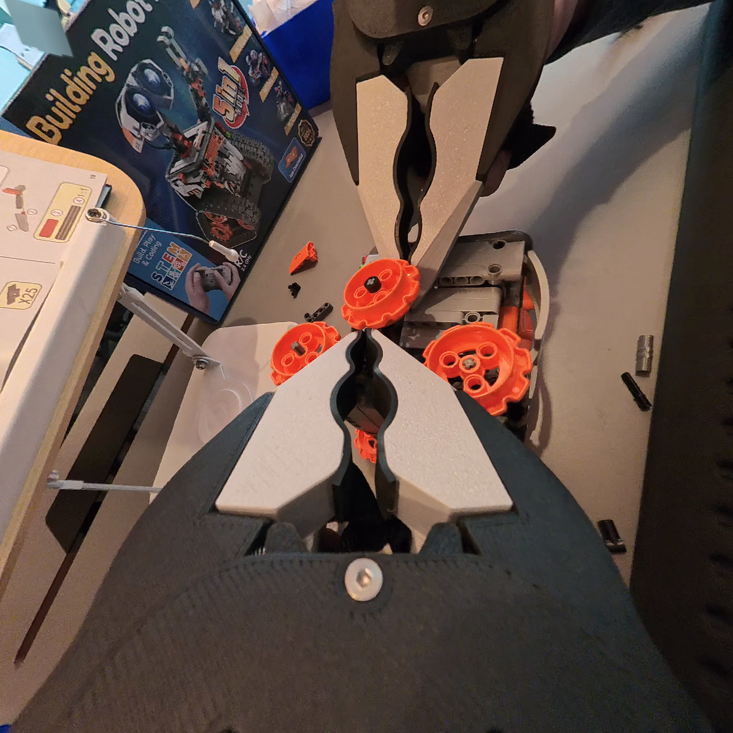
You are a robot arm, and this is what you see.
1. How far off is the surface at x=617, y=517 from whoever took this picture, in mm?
The surface at x=617, y=517 lies at roughly 174 millimetres from the camera.
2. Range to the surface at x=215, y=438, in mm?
Relative to the camera, the surface at x=215, y=438 sits at a depth of 79 millimetres.
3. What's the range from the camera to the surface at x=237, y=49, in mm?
From where the picture was taken, the surface at x=237, y=49 is about 342 millimetres away.
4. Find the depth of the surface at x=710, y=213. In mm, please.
The range from the camera to the surface at x=710, y=213 is 190 millimetres.
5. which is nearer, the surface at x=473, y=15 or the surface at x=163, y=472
Comparing the surface at x=473, y=15 and the surface at x=163, y=472, the smaller distance from the camera belongs to the surface at x=473, y=15.
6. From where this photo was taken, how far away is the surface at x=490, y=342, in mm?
Seen from the camera, the surface at x=490, y=342 lies at a depth of 120 millimetres.
